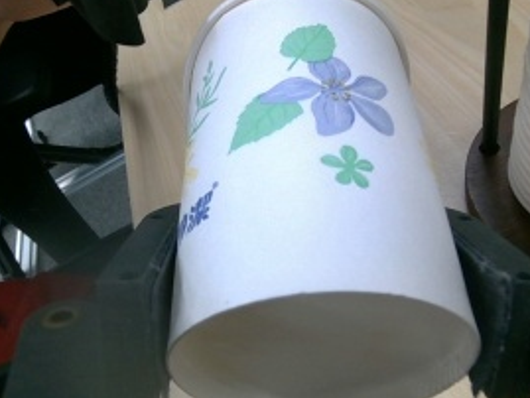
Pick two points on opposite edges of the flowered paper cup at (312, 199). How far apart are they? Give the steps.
Real size ≈ 4.2 cm
Endpoints: (184, 192), (442, 208)
Size in pixels = √((442 − 184)² + (208 − 192)²) = 258 px
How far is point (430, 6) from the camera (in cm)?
28.3
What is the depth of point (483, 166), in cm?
19.7
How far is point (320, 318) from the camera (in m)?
0.056
